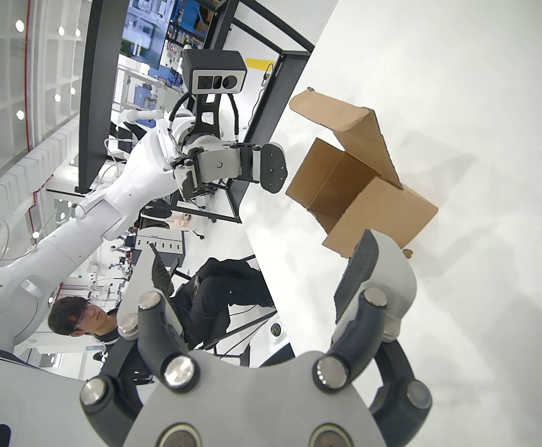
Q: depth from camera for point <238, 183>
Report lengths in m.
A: Somewhere near 1.172 m.
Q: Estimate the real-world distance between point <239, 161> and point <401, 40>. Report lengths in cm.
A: Straight line: 28.8 cm.
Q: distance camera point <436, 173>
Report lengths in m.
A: Somewhere near 0.210 m.
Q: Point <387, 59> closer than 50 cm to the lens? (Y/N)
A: Y
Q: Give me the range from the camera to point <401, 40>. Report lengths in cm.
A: It's 26.0 cm away.
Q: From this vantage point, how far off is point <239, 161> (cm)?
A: 27.3 cm, roughly.
